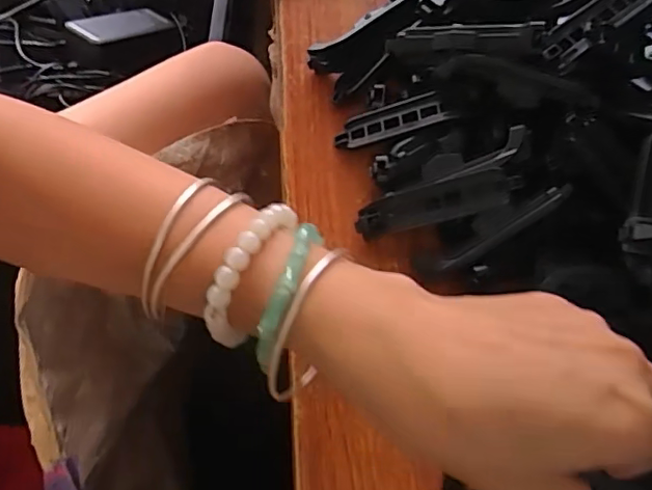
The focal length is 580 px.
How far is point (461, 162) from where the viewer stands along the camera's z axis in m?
0.272

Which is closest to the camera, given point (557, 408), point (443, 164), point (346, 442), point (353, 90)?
point (557, 408)

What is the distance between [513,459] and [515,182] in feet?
0.412

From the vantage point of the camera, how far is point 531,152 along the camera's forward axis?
0.266 meters

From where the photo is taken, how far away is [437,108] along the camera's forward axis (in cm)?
28.2

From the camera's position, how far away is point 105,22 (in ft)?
2.192

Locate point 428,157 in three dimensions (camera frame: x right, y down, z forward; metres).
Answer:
(0.049, -0.042, 0.278)

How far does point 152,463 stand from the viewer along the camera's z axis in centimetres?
42.7

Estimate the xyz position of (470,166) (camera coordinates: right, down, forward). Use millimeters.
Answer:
(67, -36, 267)

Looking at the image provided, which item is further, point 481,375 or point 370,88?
point 370,88

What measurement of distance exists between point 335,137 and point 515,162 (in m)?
0.091

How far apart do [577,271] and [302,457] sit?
14.5 centimetres

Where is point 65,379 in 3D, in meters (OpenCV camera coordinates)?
(-0.147, 0.076, 0.327)

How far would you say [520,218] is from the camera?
0.841 feet

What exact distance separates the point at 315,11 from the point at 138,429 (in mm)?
303

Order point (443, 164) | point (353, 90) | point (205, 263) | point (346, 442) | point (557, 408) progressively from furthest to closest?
point (353, 90)
point (443, 164)
point (346, 442)
point (205, 263)
point (557, 408)

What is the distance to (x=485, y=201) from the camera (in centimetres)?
26.1

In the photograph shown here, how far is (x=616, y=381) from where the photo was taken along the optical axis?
0.178m

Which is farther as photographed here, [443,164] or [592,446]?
[443,164]

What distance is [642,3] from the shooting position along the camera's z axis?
0.281 metres

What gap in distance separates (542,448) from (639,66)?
18.4cm

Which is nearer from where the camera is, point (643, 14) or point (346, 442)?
point (346, 442)

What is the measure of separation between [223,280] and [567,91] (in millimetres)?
183
